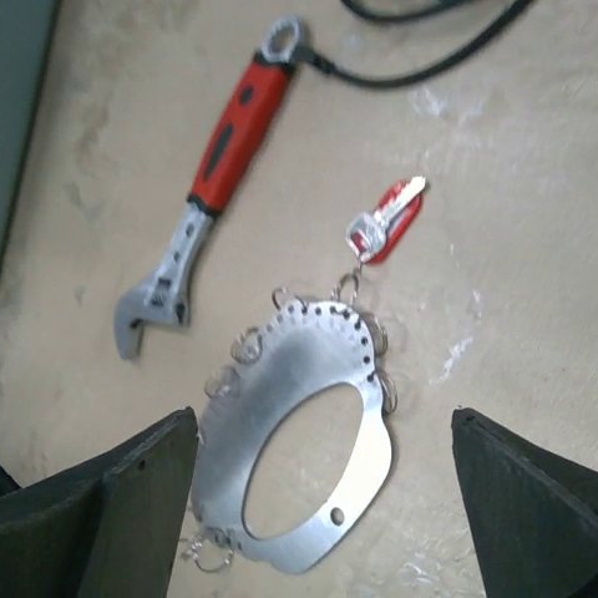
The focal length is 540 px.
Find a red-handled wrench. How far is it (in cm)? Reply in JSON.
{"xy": [155, 302], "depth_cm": 37.4}
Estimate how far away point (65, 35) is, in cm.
52.9
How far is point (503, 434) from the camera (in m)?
0.109
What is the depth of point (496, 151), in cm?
26.1
